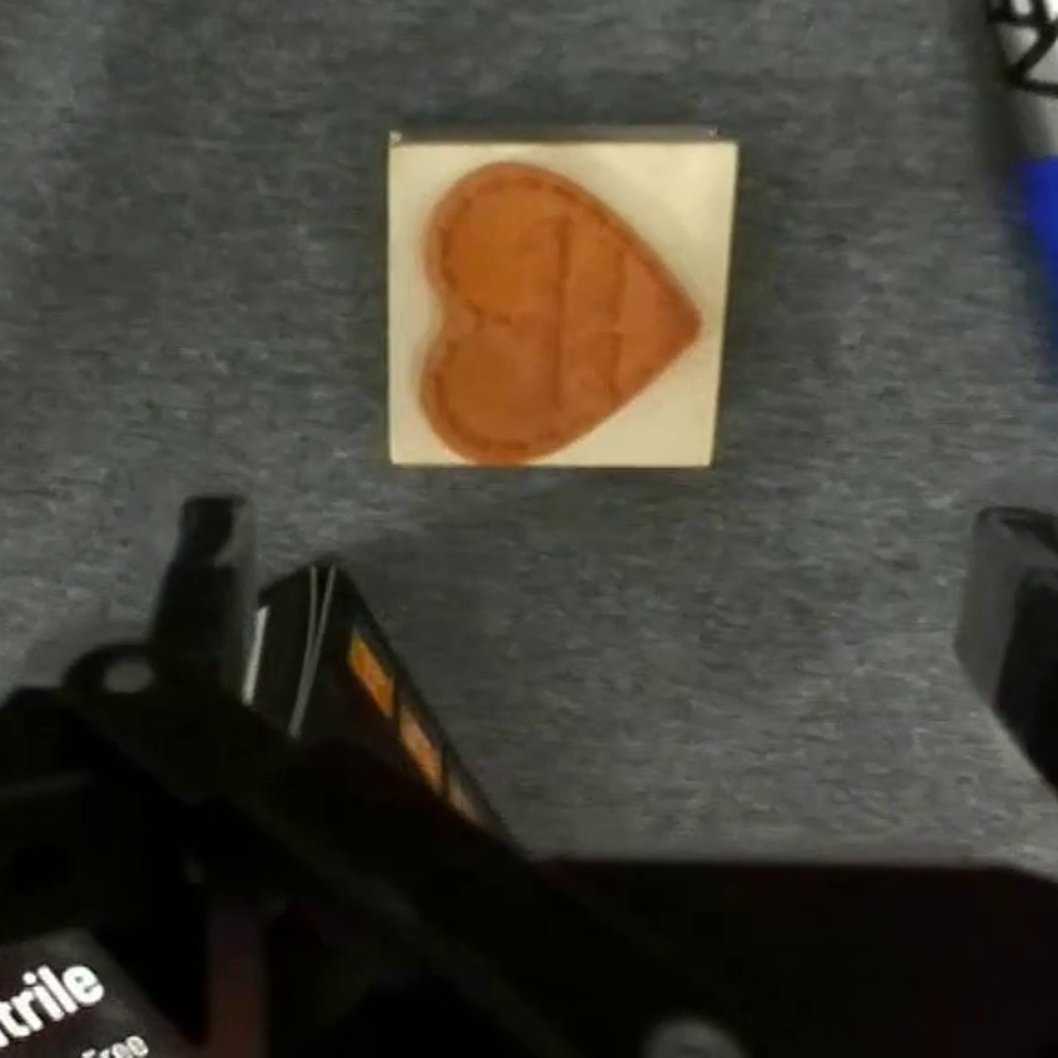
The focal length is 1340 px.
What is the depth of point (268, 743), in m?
0.106
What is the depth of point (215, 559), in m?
0.139
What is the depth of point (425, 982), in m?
0.077
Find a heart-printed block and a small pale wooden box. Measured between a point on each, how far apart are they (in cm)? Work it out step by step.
Heart-printed block: at (570, 317), depth ~ 20.4 cm
Small pale wooden box: at (660, 172), depth ~ 20.1 cm
Gap across the image ~ 2.5 cm
Depth gap = 20.4 - 20.1 = 0.3 cm
Distance = sqrt(gap across the image**2 + depth gap**2) = sqrt(2.5**2 + 0.3**2) = 2.5 cm
